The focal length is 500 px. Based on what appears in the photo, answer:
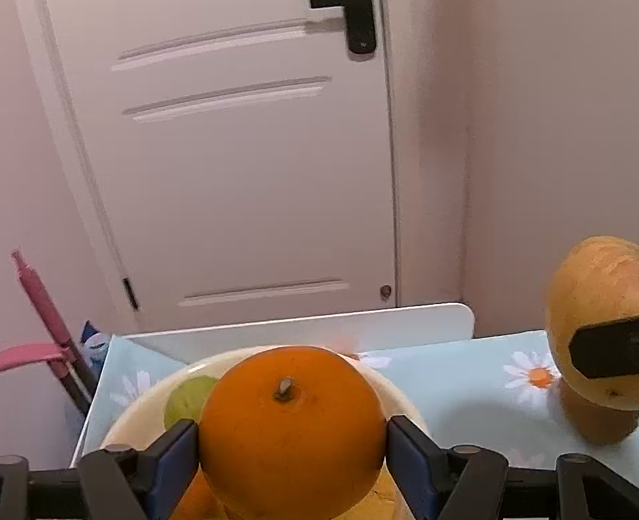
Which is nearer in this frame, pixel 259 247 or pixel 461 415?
pixel 461 415

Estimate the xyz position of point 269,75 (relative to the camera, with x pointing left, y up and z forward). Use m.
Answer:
(0.110, 0.424, 1.086)

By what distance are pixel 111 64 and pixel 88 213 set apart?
1.324 feet

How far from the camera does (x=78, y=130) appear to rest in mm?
1111

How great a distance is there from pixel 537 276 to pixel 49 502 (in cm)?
92.0

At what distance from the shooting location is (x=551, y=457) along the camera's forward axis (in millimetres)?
275

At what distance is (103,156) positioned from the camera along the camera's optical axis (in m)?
1.15

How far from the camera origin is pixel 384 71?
1.09 m

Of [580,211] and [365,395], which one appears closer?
[365,395]

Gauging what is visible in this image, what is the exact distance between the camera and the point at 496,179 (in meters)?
1.03

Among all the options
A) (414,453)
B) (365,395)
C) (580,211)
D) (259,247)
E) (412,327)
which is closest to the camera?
(414,453)

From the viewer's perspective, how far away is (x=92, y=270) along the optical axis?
126.7 cm

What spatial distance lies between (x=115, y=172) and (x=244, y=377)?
117.7 cm

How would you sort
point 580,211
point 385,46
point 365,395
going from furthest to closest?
point 385,46
point 580,211
point 365,395

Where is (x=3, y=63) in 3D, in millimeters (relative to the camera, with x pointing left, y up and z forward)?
(672, 448, 869)

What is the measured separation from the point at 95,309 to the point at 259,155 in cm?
60.3

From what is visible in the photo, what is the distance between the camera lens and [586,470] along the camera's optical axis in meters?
0.09

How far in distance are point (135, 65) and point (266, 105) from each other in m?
0.32

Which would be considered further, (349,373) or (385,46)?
(385,46)

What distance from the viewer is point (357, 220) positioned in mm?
1296

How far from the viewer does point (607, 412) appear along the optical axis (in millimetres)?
264

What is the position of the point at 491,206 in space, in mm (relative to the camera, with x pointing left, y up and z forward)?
(-391, 128, 1093)

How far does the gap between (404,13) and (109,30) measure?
663mm
